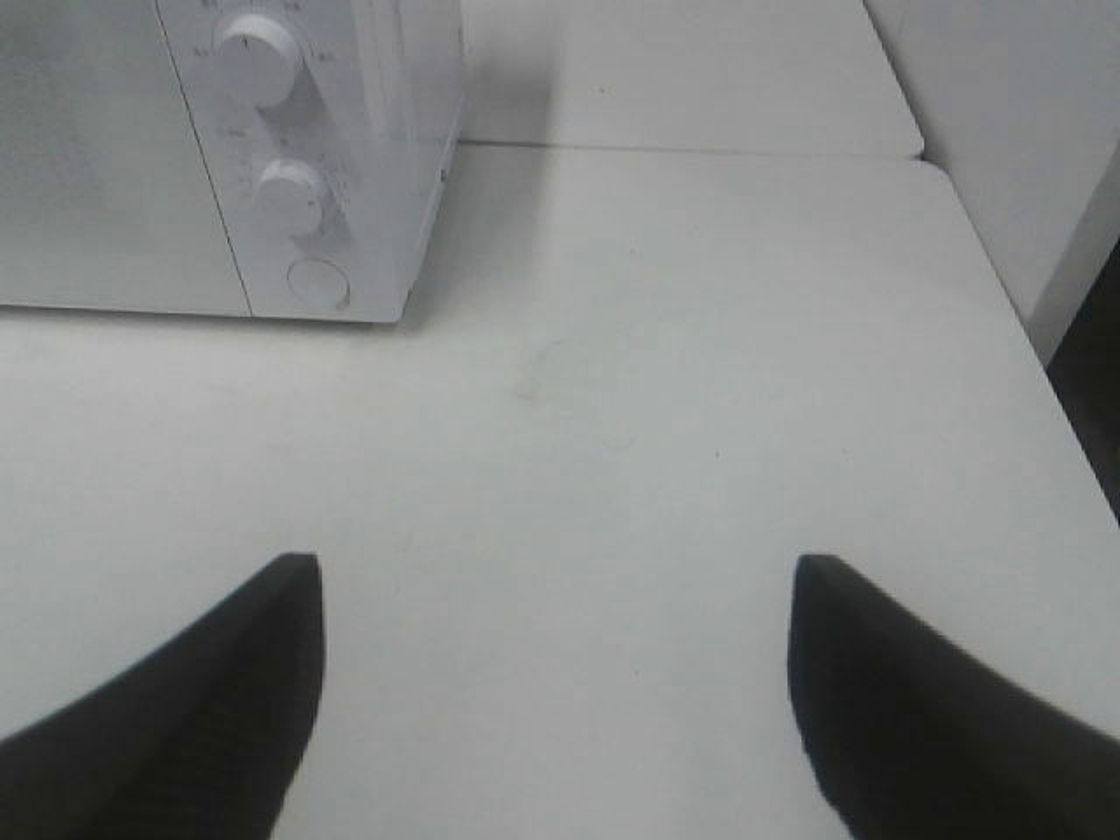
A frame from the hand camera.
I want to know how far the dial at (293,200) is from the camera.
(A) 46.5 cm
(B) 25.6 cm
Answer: A
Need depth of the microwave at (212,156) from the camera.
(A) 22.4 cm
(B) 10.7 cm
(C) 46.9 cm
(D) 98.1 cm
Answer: C
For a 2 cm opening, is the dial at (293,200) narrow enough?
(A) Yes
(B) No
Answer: B
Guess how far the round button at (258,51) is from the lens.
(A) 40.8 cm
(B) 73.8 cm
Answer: A
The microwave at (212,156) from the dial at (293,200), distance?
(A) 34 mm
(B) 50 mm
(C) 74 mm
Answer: B
